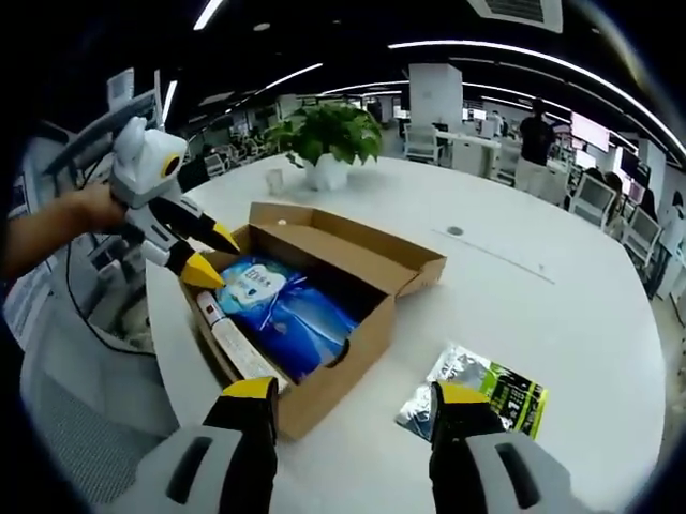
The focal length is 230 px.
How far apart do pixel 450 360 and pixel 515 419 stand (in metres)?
0.112

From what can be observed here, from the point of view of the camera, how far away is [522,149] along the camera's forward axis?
1.698m

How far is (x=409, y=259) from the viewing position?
0.346 meters

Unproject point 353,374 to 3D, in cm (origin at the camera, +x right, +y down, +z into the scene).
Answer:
(0.1, 9.6, 20.5)

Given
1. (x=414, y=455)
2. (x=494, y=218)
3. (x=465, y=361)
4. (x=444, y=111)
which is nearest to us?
(x=414, y=455)

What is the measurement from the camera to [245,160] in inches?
169.48

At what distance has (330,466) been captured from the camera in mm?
158

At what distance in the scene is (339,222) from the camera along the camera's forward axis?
422 millimetres

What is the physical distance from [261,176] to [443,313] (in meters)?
1.118

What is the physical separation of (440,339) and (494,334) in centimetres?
8.1

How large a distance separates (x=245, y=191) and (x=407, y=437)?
1.000 metres

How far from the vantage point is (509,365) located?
0.707ft

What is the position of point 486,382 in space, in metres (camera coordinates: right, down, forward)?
(0.151, 0.121, 0.203)

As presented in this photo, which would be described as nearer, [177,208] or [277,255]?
[177,208]

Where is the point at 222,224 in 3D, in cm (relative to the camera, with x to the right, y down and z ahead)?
(-39.8, -15.6, 60.0)

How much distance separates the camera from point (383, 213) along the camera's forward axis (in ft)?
1.772

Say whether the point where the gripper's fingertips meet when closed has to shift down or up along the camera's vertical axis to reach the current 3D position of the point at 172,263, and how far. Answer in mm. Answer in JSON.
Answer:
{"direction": "up", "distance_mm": 66}

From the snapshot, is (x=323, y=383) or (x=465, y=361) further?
(x=465, y=361)

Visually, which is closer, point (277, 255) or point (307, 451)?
point (307, 451)

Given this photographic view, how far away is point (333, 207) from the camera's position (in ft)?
1.956

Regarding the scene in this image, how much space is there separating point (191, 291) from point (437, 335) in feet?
1.226

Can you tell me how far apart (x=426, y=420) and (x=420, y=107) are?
19.249 ft

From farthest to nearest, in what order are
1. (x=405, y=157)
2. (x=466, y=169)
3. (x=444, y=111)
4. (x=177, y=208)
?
(x=444, y=111) → (x=405, y=157) → (x=466, y=169) → (x=177, y=208)

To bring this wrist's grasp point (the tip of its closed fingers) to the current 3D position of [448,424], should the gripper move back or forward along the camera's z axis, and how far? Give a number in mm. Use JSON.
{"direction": "back", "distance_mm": 69}

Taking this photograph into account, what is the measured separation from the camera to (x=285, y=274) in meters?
0.310

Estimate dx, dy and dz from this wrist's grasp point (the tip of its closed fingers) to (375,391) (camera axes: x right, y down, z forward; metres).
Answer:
(0.014, 0.069, 0.092)

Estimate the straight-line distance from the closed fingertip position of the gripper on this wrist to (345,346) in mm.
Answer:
49
